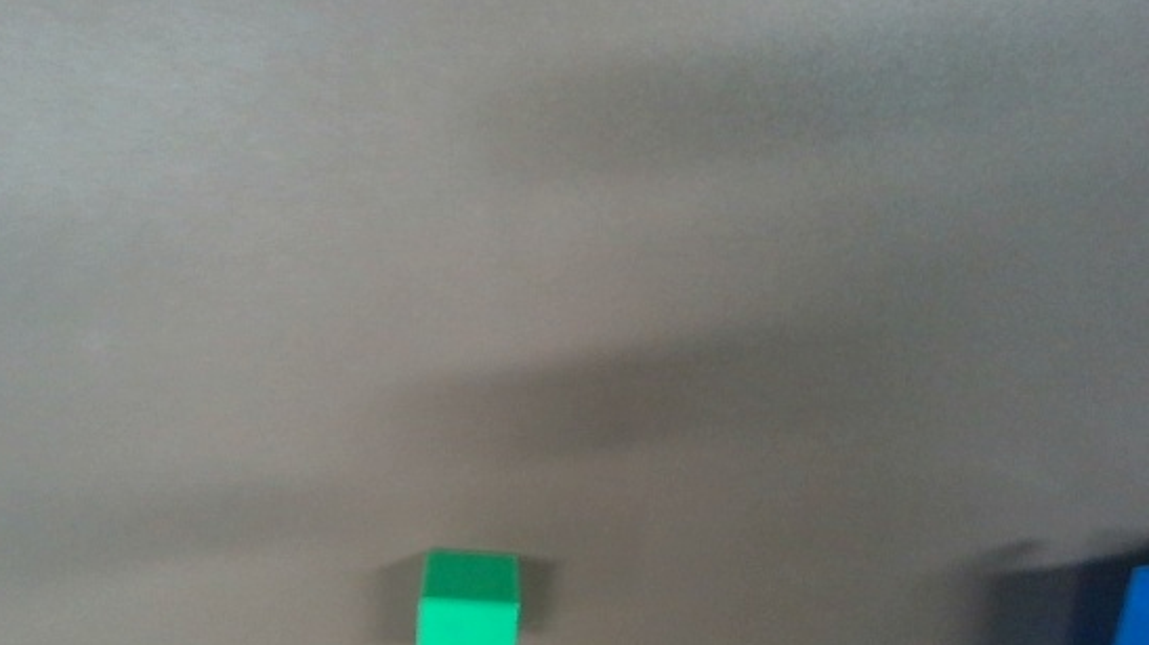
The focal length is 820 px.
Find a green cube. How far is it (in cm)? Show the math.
Position in the image: (469, 589)
Endpoints: (418, 615), (516, 621)
Size in pixels = sqrt((516 - 418)^2 + (621 - 615)^2) = 98 px
Real size: about 3.3 cm
Depth = focal length * real size / size in pixels = 820 * 3.3 / 98 = 27.6 cm
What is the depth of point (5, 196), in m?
0.249
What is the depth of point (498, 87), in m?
0.239
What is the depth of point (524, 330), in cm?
26.6
